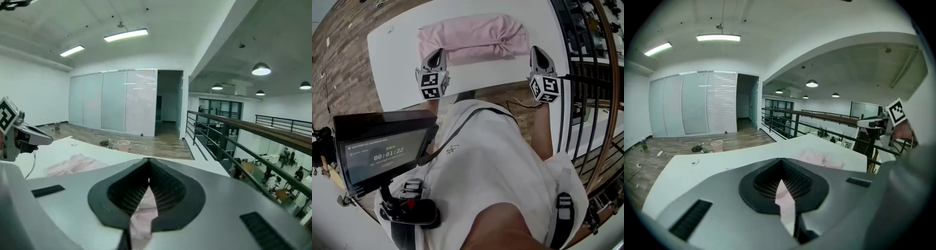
the point at (x=94, y=30) depth value	1.95 metres.
range the point at (x=61, y=113) to the point at (x=159, y=57)	3.84 metres.
the point at (x=81, y=84) vs the point at (x=132, y=25) farther	The point at (x=81, y=84).
camera-to-point at (x=159, y=57) distance	2.80 metres.
lens-to-point at (x=64, y=112) distance	2.45 metres.
3D distance between the point at (x=94, y=30) and the point at (x=81, y=84)	1.94 metres.
spatial distance the point at (x=111, y=77) to the point at (x=132, y=25)	1.81 metres.
